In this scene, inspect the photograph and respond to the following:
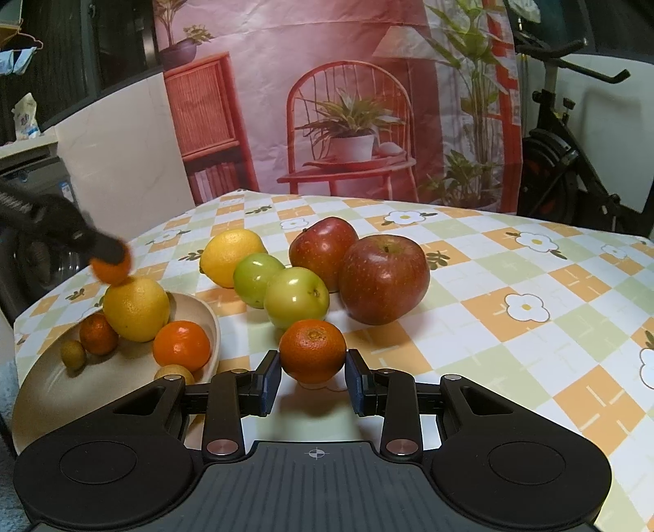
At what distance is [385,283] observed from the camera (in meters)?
0.187

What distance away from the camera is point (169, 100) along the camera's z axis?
71.2cm

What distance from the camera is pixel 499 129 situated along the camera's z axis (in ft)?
2.884

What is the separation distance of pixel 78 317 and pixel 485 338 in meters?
0.428

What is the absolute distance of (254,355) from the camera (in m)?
0.211

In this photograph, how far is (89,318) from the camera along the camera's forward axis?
21.6 centimetres

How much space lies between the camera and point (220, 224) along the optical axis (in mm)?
486

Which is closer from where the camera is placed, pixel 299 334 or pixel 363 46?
pixel 299 334

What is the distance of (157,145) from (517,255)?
125.4 cm

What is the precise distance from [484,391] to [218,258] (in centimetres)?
24.2

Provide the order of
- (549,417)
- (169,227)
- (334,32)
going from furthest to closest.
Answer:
1. (334,32)
2. (169,227)
3. (549,417)

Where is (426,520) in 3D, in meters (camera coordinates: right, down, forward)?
(0.019, 0.039, 0.037)

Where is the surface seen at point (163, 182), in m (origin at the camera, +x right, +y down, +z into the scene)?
(-0.618, -0.428, 1.100)

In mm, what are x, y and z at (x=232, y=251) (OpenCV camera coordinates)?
(-73, -32, 268)

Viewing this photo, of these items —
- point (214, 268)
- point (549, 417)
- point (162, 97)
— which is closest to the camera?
point (549, 417)

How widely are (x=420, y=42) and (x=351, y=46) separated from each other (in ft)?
0.791

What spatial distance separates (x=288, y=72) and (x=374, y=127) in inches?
12.45

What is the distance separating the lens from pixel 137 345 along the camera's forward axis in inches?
8.95

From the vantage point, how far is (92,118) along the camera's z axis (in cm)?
89.5

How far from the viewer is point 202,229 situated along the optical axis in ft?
1.587

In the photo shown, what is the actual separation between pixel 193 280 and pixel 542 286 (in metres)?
0.357

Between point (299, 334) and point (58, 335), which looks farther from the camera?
point (58, 335)

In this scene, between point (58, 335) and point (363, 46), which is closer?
point (58, 335)
